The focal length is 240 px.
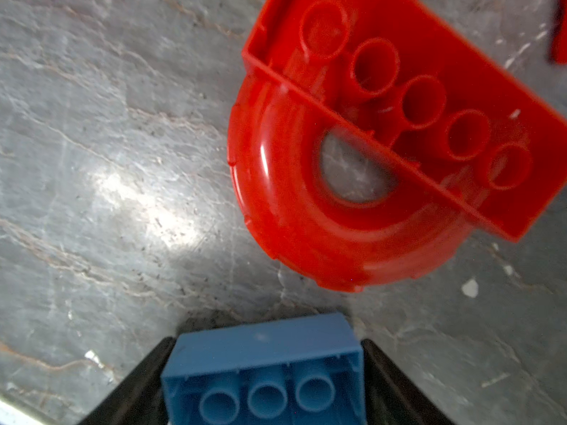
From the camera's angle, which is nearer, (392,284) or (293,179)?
(293,179)

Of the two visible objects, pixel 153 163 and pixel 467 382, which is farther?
pixel 467 382

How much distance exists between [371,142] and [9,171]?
12.1 centimetres

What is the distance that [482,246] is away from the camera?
0.336 ft

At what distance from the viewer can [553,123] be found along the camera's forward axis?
0.070 meters

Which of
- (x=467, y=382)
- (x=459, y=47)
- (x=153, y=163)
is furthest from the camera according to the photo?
(x=467, y=382)

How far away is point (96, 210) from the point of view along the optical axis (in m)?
0.084

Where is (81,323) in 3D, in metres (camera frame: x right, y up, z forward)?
(-0.080, -0.041, 0.091)

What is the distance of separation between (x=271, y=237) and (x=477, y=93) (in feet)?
0.236

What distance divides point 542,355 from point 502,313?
2.9cm

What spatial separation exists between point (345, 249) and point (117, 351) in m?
0.098

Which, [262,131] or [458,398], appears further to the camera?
[458,398]

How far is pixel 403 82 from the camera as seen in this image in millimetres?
73

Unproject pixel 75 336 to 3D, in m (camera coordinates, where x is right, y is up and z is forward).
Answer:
(-0.083, -0.047, 0.091)

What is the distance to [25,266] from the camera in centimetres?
8.5

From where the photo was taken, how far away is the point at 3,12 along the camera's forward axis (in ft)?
0.234

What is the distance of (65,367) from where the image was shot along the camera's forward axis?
0.093 meters

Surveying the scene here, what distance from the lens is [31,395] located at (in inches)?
3.70

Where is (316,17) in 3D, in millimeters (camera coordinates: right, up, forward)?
(8, 47, 62)

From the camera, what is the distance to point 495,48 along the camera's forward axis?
89 mm

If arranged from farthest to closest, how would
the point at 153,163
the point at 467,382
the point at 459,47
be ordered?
the point at 467,382
the point at 153,163
the point at 459,47

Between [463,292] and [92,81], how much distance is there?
6.27 inches
